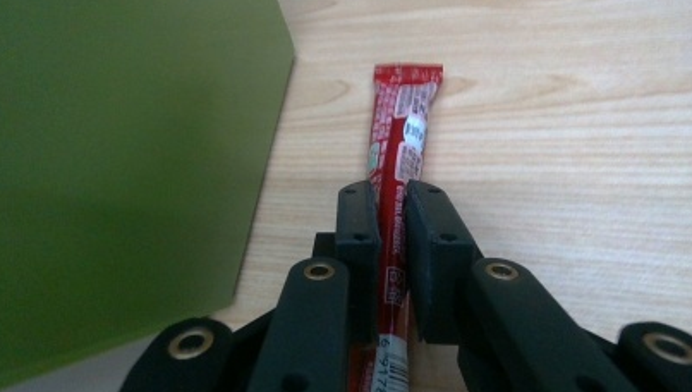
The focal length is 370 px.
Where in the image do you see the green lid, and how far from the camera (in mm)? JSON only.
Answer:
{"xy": [117, 164], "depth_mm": 74}

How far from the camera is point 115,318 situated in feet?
0.243

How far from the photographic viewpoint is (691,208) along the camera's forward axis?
0.352 feet

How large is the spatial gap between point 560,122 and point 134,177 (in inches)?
5.24

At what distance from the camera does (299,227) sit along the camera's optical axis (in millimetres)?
129

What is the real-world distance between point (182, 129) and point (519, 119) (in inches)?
4.42

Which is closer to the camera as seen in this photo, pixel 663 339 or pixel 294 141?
pixel 663 339

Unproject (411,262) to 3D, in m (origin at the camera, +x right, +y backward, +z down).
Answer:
(0.016, -0.090, 0.016)

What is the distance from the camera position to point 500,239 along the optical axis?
113mm

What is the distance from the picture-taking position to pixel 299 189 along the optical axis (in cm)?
13.7

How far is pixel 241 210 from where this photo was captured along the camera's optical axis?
0.403ft

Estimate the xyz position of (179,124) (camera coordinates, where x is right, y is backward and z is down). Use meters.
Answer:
(-0.041, -0.092, -0.018)

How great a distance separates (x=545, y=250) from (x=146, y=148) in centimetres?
10.9

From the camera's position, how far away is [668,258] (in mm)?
101

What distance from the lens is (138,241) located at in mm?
80

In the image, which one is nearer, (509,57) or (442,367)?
(442,367)

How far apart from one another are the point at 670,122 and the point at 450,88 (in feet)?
0.243
